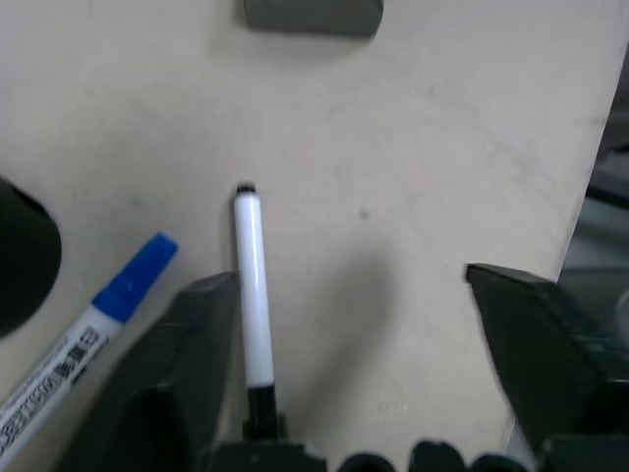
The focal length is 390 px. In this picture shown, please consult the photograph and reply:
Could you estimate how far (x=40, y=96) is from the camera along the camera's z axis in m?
0.147

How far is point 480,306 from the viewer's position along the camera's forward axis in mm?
100

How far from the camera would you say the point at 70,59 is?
153 millimetres

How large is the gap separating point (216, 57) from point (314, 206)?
0.075 meters

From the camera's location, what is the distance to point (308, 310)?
13.1 cm

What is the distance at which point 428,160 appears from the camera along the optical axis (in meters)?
0.151

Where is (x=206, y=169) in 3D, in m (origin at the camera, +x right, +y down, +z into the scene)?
(-0.040, -0.025, 0.143)

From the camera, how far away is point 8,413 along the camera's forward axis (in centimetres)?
10.9

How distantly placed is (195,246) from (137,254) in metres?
0.019

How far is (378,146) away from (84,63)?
0.122m

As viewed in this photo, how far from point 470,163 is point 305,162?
0.214 feet

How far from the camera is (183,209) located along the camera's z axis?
137 mm

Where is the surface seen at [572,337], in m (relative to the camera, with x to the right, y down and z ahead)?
(0.044, 0.017, 0.065)

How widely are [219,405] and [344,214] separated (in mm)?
83

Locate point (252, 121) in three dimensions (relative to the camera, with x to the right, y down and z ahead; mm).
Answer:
(-24, -45, 150)

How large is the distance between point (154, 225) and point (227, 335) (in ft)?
0.214

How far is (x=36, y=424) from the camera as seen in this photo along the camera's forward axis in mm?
109

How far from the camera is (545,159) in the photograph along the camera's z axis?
0.508 ft
